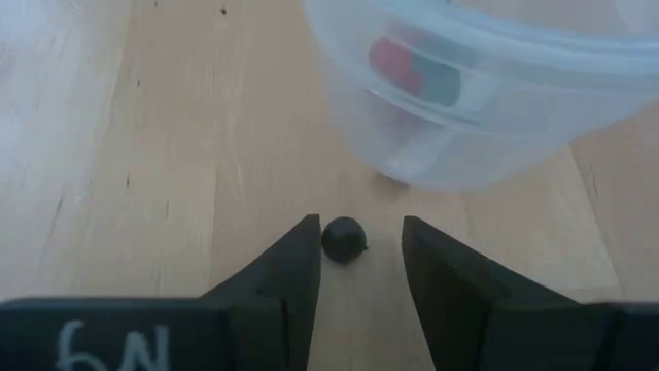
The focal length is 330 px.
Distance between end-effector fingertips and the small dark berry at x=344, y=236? About 0.9 cm
